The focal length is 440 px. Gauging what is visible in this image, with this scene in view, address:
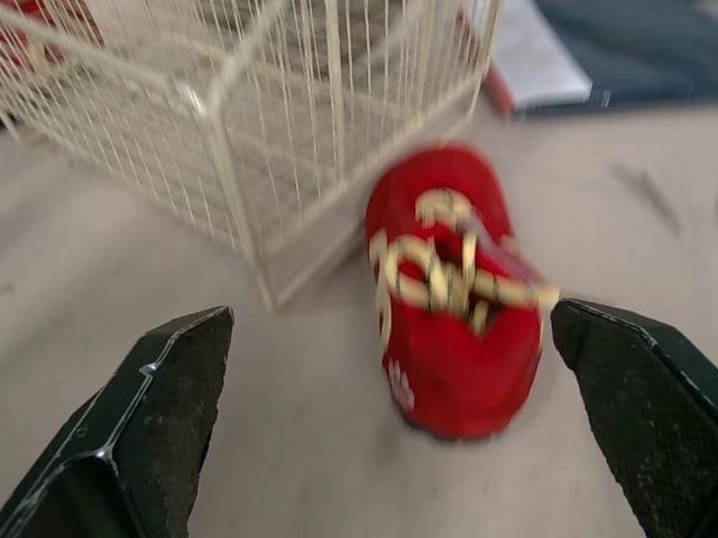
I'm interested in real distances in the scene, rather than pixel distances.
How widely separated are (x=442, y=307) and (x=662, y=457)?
0.274 feet

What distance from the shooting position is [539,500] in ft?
0.48

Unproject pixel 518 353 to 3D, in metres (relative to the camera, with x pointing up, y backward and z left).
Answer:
(-0.026, -0.140, -0.052)

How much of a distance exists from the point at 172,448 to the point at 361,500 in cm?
10.2

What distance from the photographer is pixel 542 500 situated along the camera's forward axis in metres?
0.15

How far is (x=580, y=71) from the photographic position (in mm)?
302

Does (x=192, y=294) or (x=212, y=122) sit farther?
(x=192, y=294)

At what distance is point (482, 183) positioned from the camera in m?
0.19

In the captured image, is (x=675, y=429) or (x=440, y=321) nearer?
(x=675, y=429)

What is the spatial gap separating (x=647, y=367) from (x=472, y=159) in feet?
0.46

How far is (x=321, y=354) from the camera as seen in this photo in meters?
0.18

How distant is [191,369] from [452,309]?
0.10 m

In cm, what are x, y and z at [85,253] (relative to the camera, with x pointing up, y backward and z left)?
(0.9, -22.6, 14.1)

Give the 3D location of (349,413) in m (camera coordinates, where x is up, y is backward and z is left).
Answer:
(-0.055, -0.169, 0.003)

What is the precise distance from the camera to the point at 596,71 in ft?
0.99

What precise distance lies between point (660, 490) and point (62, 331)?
0.22m

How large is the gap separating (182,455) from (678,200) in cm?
27.5

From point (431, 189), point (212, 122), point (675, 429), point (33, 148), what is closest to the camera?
point (675, 429)

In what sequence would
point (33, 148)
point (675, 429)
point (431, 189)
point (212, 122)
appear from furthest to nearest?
point (33, 148), point (431, 189), point (212, 122), point (675, 429)

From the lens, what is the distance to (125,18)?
1.043 ft

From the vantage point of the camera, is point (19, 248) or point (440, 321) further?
point (19, 248)

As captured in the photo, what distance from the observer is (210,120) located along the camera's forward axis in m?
0.13

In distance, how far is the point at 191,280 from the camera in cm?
21.2
